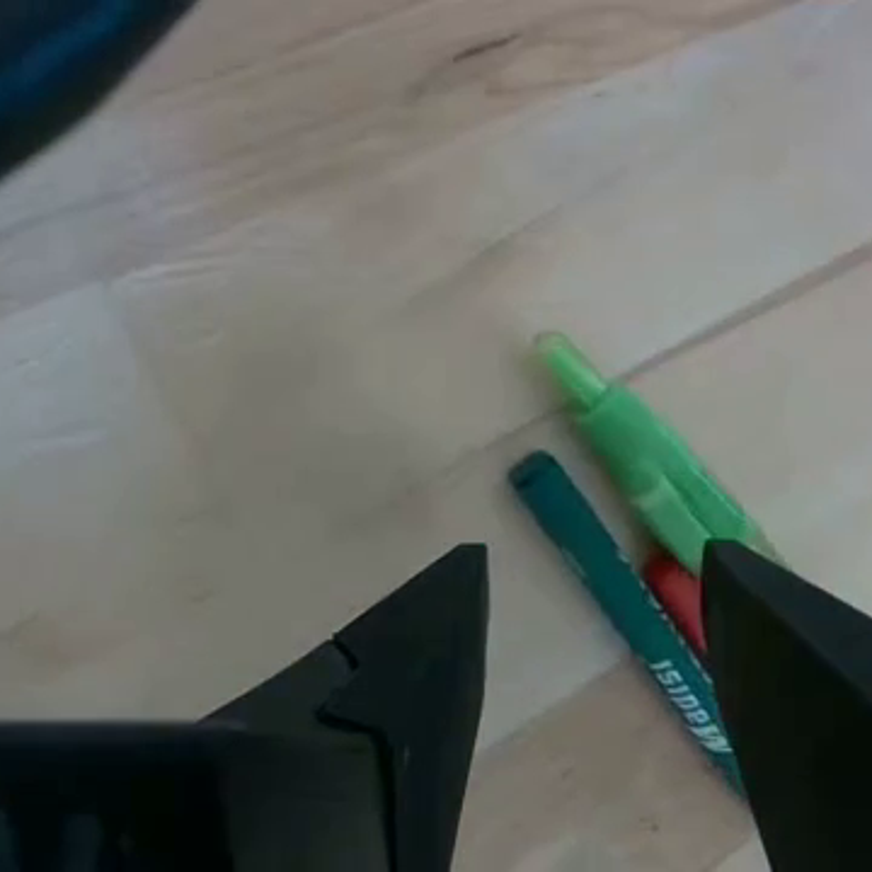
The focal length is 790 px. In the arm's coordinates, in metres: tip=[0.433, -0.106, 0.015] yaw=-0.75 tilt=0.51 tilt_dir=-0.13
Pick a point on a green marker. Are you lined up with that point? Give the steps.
Green marker: at (681, 505)
Where the gripper would land: (550, 558)
Gap right in the picture ≈ 0.020 m
Gap up in the picture ≈ 0.008 m
Picture right, in the arm's axes = (cos(yaw), sin(yaw)) = (cos(-0.75), sin(-0.75)) = (0.732, -0.682)
Picture up, in the arm's axes = (-sin(yaw), cos(yaw)) = (0.682, 0.732)
Move = gap right · picture right + gap up · picture up = 0.020 · (0.732, -0.682) + 0.008 · (0.682, 0.732) = (0.020, -0.008) m
Target = tip + move = (0.433, -0.106) + (0.020, -0.008) = (0.453, -0.114) m
Distance to move = √(0.020² + (-0.008)²) = 0.022 m
Lined up (within 0.02 m)? 0.022 ≥ 0.02, so no
